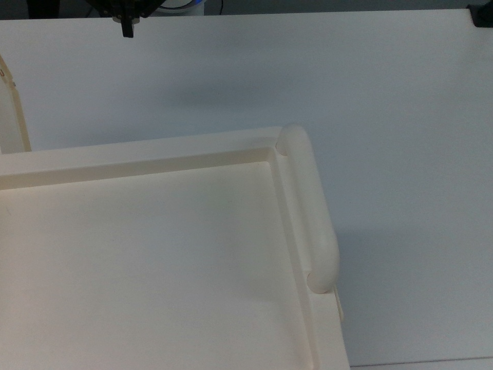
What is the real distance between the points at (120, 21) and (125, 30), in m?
0.015
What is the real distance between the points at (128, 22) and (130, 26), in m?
0.009
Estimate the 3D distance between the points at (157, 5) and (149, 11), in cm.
1.6
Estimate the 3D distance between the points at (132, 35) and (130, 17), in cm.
3.7
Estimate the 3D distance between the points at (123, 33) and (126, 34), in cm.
0.4
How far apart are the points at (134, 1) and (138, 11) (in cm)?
2.8
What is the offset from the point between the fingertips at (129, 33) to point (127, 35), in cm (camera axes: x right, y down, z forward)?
-0.1, 0.6, -0.8
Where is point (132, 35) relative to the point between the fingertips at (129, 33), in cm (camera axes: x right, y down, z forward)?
0.6, 0.7, -1.1
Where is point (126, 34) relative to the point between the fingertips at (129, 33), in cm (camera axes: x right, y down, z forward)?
-0.2, 0.6, -1.4
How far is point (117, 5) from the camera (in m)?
0.608
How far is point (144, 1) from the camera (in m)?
0.632
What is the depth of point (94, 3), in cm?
61.1
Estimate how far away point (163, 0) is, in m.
0.606
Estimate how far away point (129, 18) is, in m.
0.634
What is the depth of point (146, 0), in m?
0.631
